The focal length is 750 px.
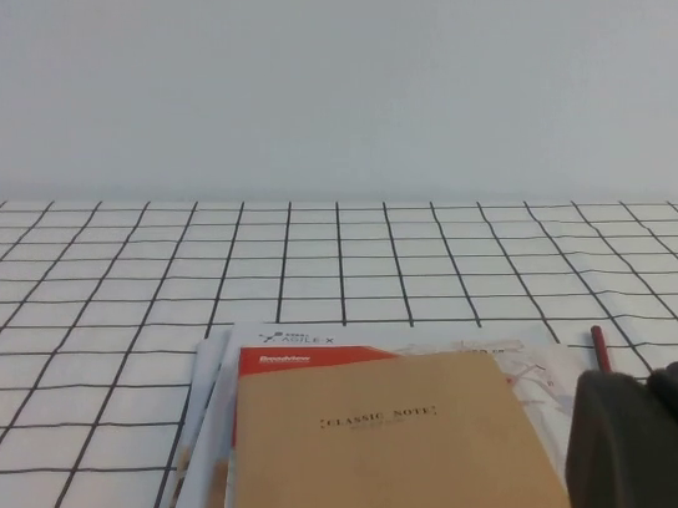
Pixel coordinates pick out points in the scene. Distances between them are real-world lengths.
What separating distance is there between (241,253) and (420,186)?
0.722 ft

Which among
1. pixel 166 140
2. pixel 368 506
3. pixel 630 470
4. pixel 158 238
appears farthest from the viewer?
pixel 166 140

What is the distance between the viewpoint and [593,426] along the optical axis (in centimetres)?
10.3

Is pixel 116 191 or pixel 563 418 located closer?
pixel 563 418

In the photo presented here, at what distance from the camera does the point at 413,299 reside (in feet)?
1.882

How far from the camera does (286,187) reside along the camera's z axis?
783 millimetres

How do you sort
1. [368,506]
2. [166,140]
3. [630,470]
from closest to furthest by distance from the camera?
1. [630,470]
2. [368,506]
3. [166,140]

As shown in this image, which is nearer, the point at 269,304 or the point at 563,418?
the point at 563,418

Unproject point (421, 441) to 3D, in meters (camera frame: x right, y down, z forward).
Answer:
(0.039, 0.088, 0.353)

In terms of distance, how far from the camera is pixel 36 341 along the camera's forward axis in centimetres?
51.9

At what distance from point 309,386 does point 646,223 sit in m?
0.451

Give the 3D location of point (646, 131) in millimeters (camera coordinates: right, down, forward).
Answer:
(303, -121, 751)

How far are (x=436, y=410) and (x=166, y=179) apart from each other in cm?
48.9

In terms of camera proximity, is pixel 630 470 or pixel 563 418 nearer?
pixel 630 470

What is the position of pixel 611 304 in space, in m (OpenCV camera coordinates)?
(0.202, 0.038, 0.562)

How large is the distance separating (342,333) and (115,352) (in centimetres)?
15.2

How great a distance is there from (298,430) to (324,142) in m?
0.443

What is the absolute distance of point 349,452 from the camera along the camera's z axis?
1.143 ft

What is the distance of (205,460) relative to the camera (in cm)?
38.0

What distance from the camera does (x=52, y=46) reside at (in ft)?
2.345

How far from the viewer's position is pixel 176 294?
58.4cm

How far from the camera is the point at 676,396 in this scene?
0.103 metres

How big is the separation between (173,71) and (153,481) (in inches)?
17.84
